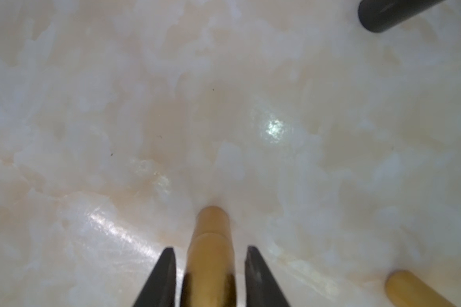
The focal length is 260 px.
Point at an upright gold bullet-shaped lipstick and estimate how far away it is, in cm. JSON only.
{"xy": [209, 298], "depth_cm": 7.8}
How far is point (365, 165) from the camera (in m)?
0.138
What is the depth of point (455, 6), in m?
0.138
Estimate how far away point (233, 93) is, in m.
0.140
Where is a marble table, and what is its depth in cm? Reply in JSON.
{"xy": [24, 72], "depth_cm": 14.3}
